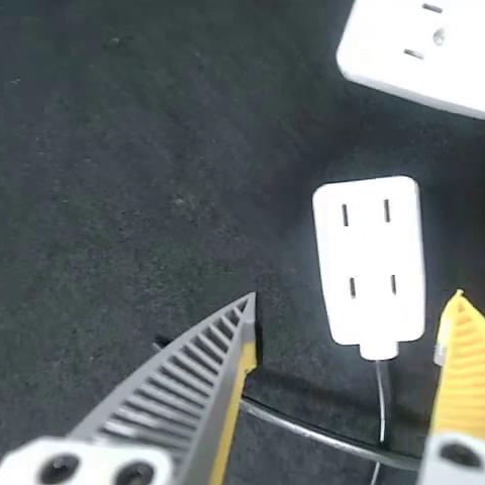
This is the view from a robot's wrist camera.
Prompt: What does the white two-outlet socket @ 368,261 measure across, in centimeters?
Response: 2.8 centimeters

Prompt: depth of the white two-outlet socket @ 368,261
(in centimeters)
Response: 12.4 centimeters

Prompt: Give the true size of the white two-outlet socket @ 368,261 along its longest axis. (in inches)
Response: 1.9 inches

